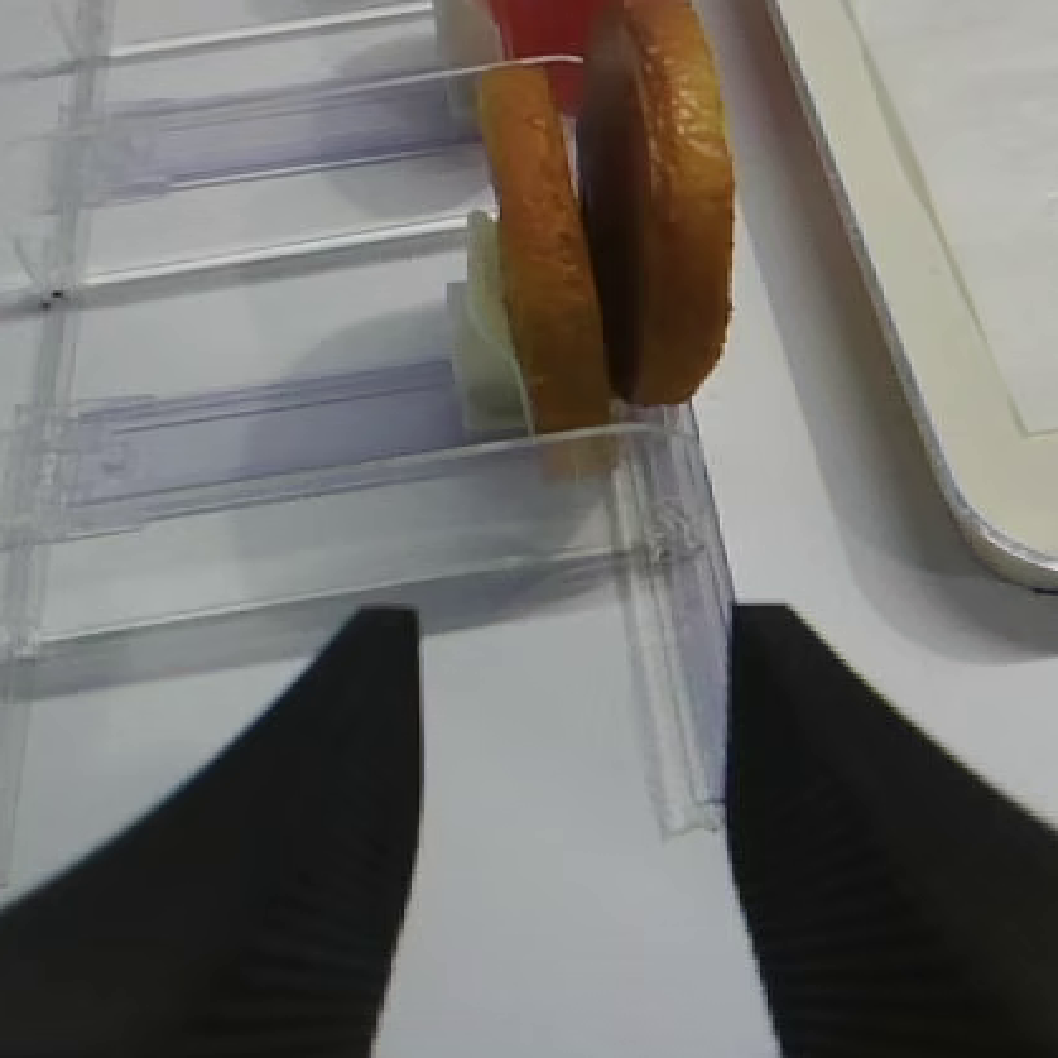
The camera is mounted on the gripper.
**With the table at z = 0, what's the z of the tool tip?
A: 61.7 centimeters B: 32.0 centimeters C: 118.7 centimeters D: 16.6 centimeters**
D

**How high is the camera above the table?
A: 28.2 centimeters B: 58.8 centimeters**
A

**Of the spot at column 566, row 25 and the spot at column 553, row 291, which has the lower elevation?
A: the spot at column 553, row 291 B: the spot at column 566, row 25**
B

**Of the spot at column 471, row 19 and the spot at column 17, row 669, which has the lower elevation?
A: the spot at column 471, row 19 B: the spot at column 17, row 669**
B

